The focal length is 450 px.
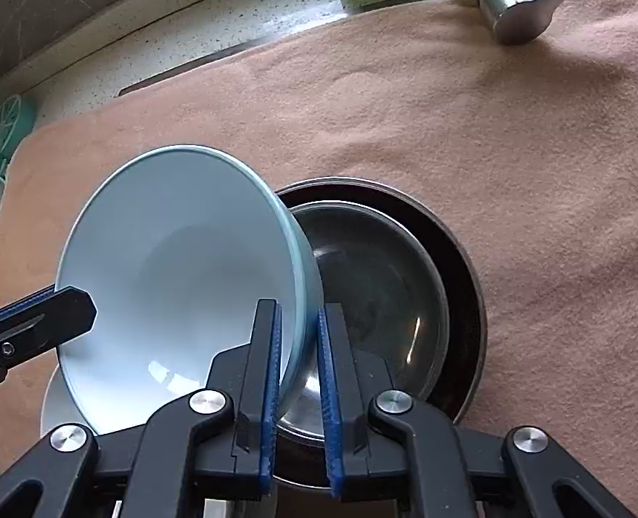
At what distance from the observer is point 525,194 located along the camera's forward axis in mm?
233

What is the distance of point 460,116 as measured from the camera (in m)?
0.26

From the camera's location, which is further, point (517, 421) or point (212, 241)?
point (517, 421)

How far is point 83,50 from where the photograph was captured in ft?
1.65

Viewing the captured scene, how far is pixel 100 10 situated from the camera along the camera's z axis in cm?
45.0

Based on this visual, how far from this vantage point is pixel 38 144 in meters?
0.45

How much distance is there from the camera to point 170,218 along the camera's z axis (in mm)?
162

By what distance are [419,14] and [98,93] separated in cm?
40.1

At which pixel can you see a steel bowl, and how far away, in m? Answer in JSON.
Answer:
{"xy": [378, 287], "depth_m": 0.193}

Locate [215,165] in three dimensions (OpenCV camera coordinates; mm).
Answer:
(-34, -30, 141)

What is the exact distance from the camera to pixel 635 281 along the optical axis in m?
0.20

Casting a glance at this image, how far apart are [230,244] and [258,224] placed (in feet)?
0.06

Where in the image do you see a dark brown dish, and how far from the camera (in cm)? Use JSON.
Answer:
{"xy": [464, 293], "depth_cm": 17.4}

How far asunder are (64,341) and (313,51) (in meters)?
0.27

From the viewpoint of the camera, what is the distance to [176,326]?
0.570 feet

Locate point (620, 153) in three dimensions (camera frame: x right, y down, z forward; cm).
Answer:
(17.8, -5.5, 21.4)

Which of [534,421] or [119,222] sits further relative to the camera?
[534,421]

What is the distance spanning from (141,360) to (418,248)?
0.12m
